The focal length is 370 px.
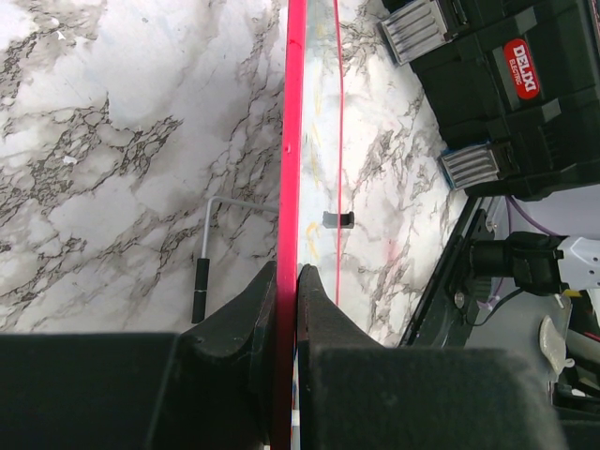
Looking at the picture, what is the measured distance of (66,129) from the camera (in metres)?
0.249

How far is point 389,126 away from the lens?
503mm

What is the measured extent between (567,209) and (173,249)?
84.9 cm

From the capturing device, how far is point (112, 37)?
272 mm

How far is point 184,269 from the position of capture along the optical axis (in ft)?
0.980

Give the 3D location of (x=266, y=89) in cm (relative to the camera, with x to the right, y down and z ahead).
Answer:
(-3.6, -14.0, 36.6)

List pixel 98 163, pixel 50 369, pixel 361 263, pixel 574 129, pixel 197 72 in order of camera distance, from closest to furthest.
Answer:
1. pixel 50 369
2. pixel 98 163
3. pixel 197 72
4. pixel 361 263
5. pixel 574 129

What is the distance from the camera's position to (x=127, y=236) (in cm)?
27.2

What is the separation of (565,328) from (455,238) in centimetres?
63.9

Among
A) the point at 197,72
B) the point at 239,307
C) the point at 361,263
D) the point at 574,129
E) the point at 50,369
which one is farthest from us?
the point at 574,129

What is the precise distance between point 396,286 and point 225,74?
13.05 inches

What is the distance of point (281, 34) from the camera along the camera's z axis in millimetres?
384

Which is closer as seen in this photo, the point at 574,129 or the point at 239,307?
the point at 239,307

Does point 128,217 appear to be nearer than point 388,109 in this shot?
Yes

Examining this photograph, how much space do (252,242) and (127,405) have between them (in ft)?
1.007

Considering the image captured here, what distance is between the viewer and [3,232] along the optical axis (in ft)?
0.734

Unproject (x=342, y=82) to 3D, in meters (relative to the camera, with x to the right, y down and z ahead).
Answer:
(0.048, -0.176, 0.441)

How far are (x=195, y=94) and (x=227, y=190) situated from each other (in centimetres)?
8.7

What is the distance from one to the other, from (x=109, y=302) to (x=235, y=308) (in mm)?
204

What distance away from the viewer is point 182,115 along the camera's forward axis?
305mm

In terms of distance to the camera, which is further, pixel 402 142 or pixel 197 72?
pixel 402 142

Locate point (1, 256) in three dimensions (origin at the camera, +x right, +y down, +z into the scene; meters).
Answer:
(-0.185, 0.016, 0.222)

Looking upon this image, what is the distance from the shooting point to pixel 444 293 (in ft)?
1.843
